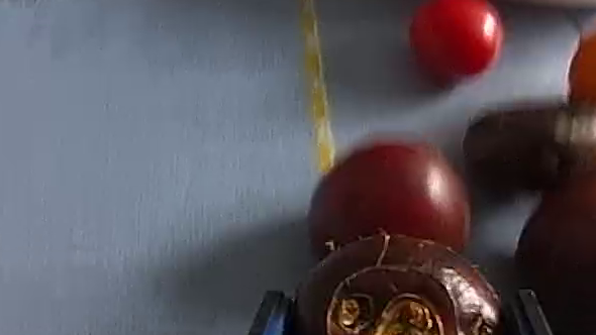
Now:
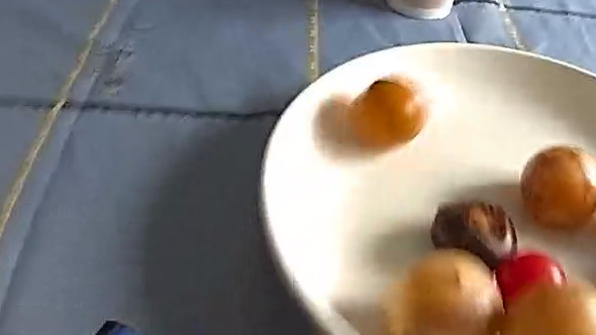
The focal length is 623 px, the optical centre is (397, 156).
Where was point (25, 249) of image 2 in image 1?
out of view
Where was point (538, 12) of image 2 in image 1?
out of view
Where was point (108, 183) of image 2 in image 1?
out of view
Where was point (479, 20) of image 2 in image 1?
out of view
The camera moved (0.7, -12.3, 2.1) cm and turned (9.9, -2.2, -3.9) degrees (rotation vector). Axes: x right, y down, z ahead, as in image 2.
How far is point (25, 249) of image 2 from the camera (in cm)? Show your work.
Match in image 1: out of view, so can't triangulate
Depth by eye ≈ 25.5 cm
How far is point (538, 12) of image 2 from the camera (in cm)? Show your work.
Match in image 1: out of view, so can't triangulate
Depth by eye ≈ 52.4 cm
